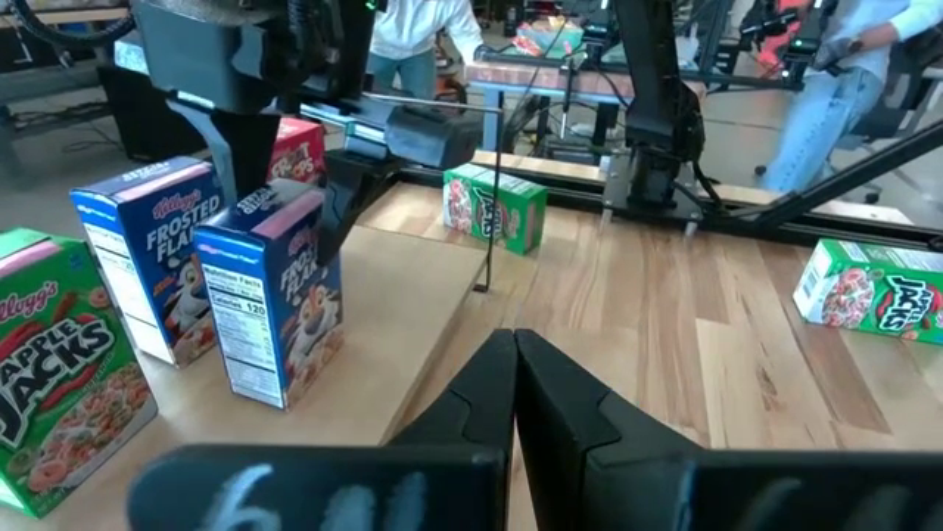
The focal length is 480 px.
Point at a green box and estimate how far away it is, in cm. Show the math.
Position in the image: (870, 285)
Opposite edges: (866, 330), (880, 246)
Size in pixels = √((880 - 866)² + (330 - 246)²) = 85 px
Physical size ≈ 7.9 cm
Depth = focal length · physical size / size in pixels = 480 · 7.9 / 85 = 44.6 cm
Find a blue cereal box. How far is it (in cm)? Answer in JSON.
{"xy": [145, 207], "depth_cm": 26.9}
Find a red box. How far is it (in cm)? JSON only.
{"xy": [299, 142], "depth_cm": 37.8}
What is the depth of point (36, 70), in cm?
301.2
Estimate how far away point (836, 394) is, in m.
0.380
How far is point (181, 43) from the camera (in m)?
0.192
